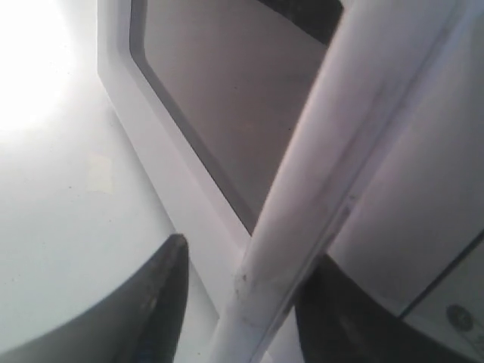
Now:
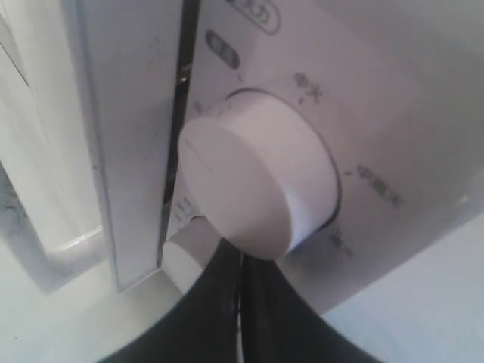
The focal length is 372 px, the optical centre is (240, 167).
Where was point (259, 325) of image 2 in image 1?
on the gripper
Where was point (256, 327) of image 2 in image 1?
on the gripper
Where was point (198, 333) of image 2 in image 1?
on the gripper
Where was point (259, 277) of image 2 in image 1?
on the gripper
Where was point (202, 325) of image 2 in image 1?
on the gripper
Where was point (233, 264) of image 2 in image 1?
on the gripper
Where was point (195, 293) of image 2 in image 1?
on the gripper
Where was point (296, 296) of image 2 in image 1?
on the gripper
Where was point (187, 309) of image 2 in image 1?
on the gripper
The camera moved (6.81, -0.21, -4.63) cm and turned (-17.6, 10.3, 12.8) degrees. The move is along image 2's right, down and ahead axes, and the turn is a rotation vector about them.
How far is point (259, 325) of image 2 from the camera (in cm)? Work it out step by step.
Same point in image 1: it moves with the camera, so can't triangulate
Depth ≈ 7.2 cm
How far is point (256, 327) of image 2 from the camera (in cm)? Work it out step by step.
Same point in image 1: it moves with the camera, so can't triangulate
Depth ≈ 7.2 cm
